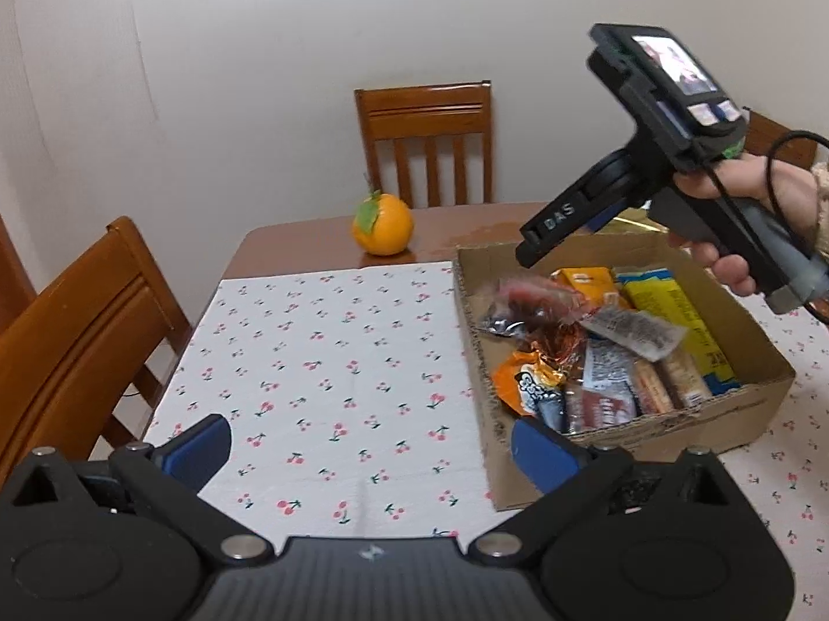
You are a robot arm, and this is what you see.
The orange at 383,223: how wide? 7.4 centimetres.
